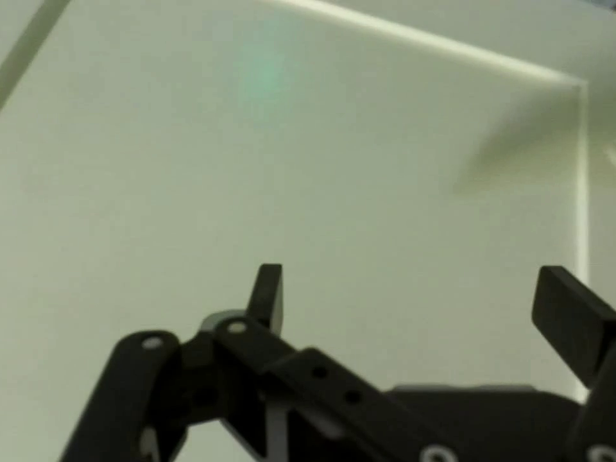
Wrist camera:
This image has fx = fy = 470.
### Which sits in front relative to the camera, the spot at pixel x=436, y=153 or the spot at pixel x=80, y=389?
Closer: the spot at pixel x=80, y=389

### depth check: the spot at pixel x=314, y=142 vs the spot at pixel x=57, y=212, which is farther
That's the spot at pixel x=314, y=142.

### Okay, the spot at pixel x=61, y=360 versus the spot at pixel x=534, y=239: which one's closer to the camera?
The spot at pixel x=61, y=360, I think.

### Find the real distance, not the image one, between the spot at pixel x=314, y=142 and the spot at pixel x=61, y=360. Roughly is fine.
About 16 cm apart.

